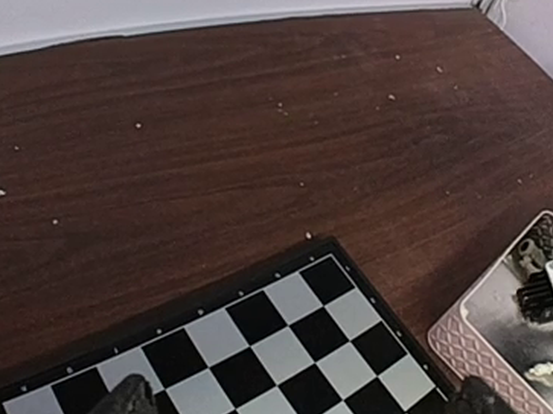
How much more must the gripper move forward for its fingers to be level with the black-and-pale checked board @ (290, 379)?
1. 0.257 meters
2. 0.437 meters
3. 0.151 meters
3
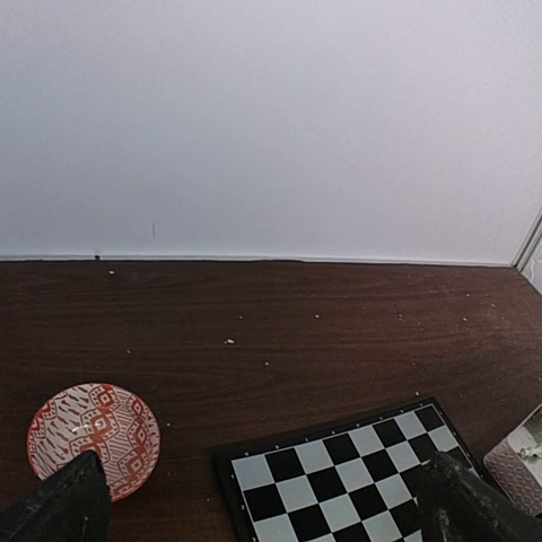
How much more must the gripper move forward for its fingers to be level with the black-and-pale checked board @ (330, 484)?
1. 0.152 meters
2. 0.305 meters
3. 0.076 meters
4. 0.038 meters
1
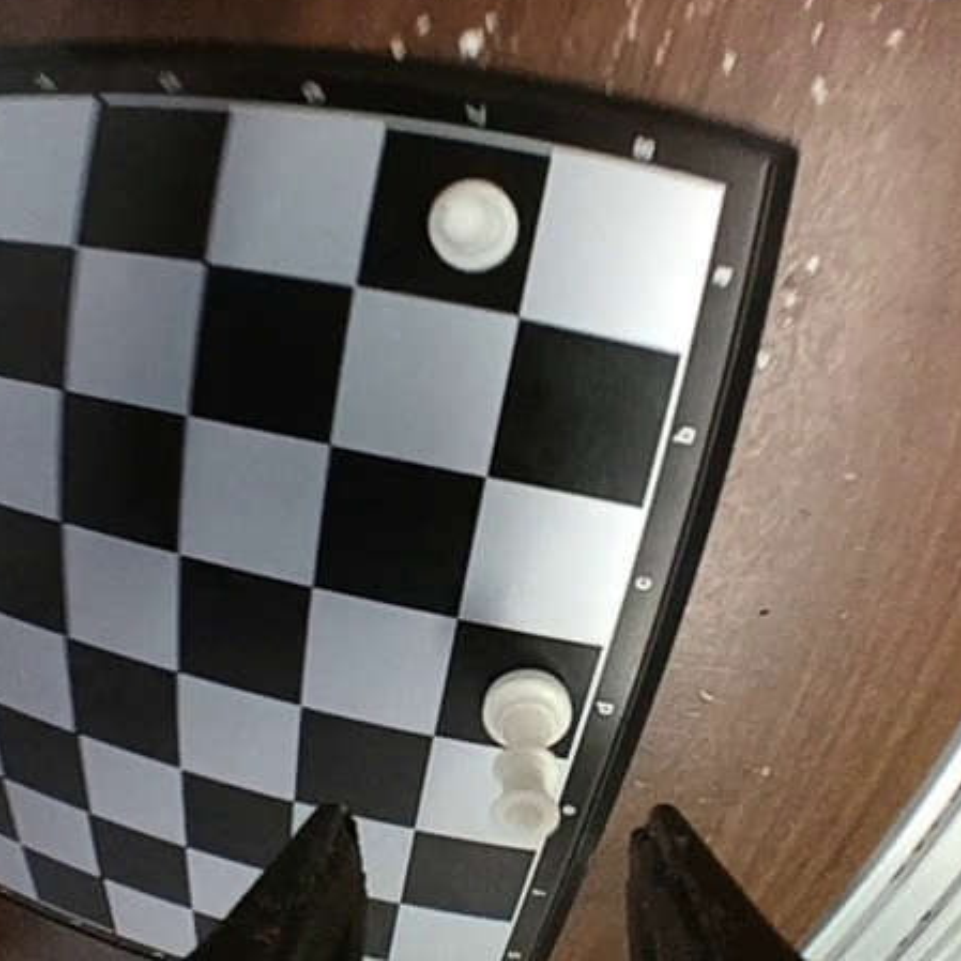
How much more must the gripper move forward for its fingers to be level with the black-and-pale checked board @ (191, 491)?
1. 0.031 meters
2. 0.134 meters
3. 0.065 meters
3
